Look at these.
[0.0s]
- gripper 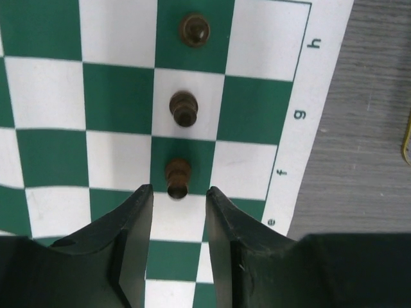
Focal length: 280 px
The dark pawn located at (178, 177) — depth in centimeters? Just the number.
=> 14.8
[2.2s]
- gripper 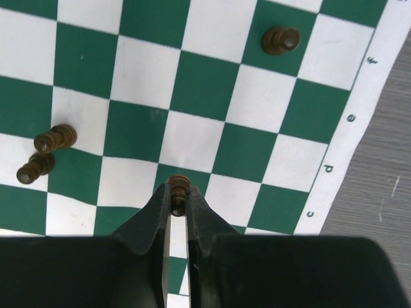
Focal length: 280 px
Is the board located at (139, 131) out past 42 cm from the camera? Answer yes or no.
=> No
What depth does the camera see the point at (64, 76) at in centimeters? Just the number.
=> 16.2
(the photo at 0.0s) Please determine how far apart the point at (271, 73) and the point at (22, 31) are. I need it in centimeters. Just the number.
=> 12.7
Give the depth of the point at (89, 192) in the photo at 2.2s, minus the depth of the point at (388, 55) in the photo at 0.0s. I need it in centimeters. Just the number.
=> 3.4
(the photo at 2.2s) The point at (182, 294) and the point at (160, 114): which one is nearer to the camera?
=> point at (160, 114)
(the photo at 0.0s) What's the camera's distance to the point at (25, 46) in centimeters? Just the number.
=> 13.1
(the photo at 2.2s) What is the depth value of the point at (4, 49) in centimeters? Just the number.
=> 15.3
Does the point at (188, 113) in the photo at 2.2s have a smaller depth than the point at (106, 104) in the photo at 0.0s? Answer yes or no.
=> No
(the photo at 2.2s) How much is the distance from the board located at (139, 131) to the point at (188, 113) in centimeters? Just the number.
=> 3.4
